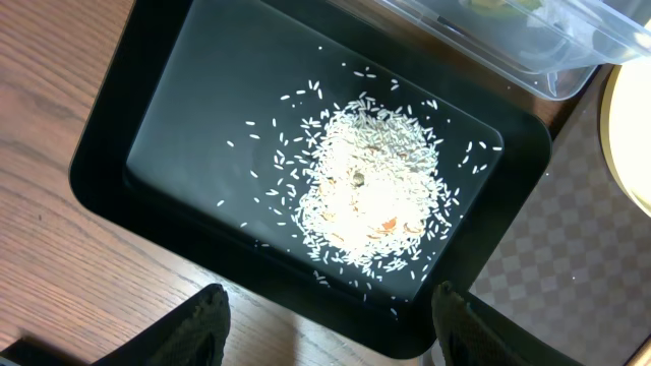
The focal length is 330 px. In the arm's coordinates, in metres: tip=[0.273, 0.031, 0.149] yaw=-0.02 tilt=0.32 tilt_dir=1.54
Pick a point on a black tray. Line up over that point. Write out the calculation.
Black tray: at (157, 168)
Spot straight below the gripper: (326, 200)
Error right in the picture ≈ -0.129 m
Error up in the picture ≈ 0.022 m
Picture right, in the arm's axes = (cos(yaw), sin(yaw)) = (cos(-0.02), sin(-0.02)) = (1.000, -0.020)
Picture up, in the arm's axes = (-sin(yaw), cos(yaw)) = (0.020, 1.000)
Move = error right * picture right + error up * picture up = -0.129 * (1.000, -0.020) + 0.022 * (0.020, 1.000) = (-0.129, 0.025) m
Target = tip + move = (0.273, 0.031) + (-0.129, 0.025) = (0.144, 0.056) m
Length of the move = sqrt((-0.129)^2 + 0.025^2) = 0.131 m
Lined up to begin with (within 0.02 m)? 0.131 >= 0.02, so no
